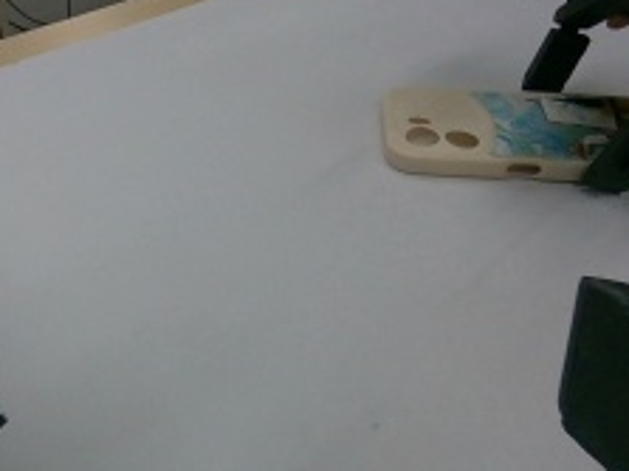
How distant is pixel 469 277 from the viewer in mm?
288

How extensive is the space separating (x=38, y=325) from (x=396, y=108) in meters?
0.239

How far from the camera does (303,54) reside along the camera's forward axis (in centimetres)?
45.5

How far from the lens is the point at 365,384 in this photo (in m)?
0.236

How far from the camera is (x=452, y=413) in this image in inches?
9.07

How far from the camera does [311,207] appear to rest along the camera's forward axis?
1.044 feet

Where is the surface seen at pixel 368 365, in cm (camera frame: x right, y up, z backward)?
(2.0, -5.1, -24.3)

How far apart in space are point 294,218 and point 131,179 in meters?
0.093

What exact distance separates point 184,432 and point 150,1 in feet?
1.580

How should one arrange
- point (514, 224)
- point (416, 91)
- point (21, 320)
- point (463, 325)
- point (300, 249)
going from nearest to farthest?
point (21, 320)
point (463, 325)
point (300, 249)
point (514, 224)
point (416, 91)

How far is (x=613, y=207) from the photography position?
34.0 centimetres

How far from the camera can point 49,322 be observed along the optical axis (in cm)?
24.2

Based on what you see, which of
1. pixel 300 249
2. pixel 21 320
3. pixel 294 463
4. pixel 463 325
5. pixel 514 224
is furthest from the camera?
pixel 514 224

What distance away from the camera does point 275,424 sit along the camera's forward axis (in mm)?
218

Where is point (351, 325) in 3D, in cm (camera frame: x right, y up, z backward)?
(1.4, -3.8, -25.8)

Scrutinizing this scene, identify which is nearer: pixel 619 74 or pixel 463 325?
pixel 463 325

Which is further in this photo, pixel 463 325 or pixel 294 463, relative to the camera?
pixel 463 325

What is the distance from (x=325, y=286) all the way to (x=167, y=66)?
23.8cm

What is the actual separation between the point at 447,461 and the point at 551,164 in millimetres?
188

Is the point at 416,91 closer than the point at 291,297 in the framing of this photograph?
No

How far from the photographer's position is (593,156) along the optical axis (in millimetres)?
342

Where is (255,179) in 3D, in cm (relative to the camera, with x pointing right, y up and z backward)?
(-3.3, 3.0, -33.3)

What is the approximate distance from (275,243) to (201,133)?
107 millimetres
